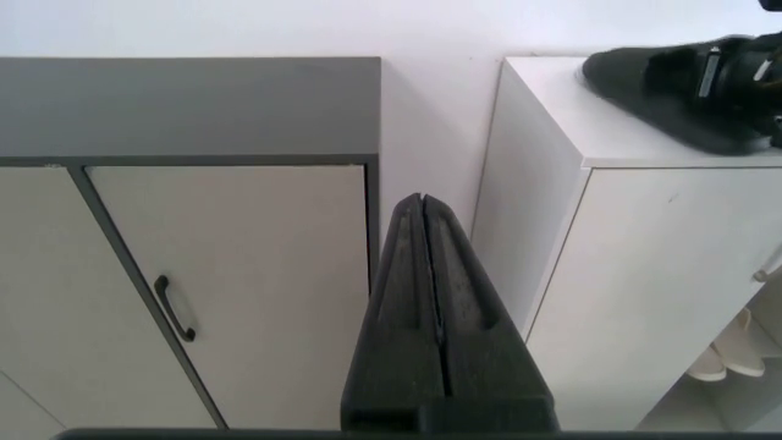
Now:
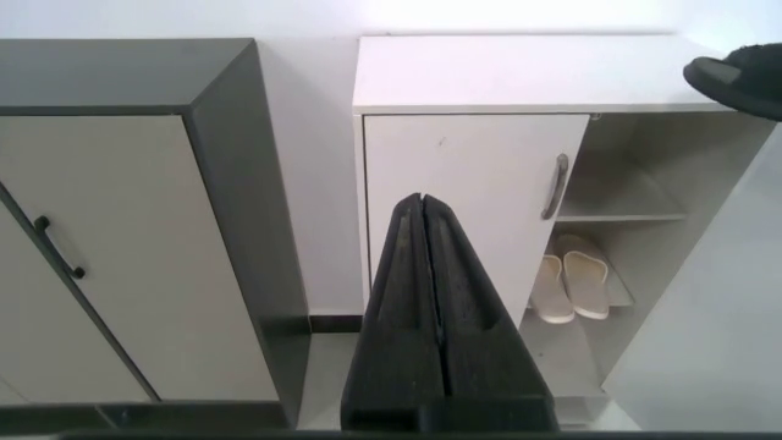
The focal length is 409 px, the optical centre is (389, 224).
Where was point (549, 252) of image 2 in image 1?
hidden
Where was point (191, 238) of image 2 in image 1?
[333, 300]
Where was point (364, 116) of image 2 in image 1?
[593, 170]
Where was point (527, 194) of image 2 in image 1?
[749, 255]
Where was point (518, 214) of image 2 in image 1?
[727, 275]
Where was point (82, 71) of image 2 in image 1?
[211, 103]
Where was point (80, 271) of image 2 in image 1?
[191, 333]
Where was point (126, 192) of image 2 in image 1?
[271, 251]
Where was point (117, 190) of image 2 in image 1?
[261, 249]
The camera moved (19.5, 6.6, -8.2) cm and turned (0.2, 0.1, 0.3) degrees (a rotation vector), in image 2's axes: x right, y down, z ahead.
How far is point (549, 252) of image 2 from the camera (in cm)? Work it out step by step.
Same point in image 1: hidden, so can't triangulate
Depth by eye: about 81.1 cm
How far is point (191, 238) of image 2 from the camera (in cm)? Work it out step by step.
Same point in image 1: (333, 300)
Lens distortion: small
Without the rotation = (333, 300) rotated by (-0.2, -0.1, -0.3) degrees = (333, 302)
Shift in x = 333 - 191 = 142 px
Pixels from centre = 333 - 389 = -56 px
Depth = (focal length * move right - pixels from centre * move ahead) / shift = (409 * 19.5 - (-56) * (-8.2)) / 142 = (7975.5 - 459.2) / 142 = 7516.3 / 142 = 52.9 cm
